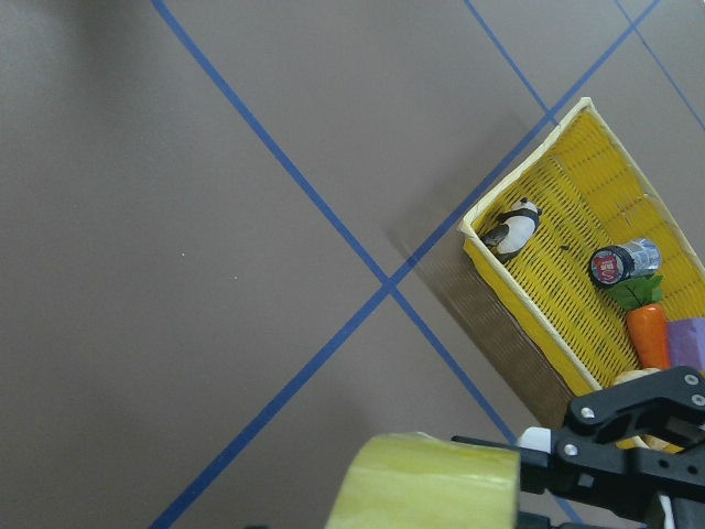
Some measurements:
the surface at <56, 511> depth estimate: 12.1 inches
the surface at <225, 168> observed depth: 17.0 inches
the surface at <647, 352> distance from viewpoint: 24.0 inches
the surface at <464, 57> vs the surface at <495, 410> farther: the surface at <464, 57>
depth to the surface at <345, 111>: 20.3 inches
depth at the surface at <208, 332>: 15.2 inches
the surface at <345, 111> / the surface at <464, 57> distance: 8.6 inches
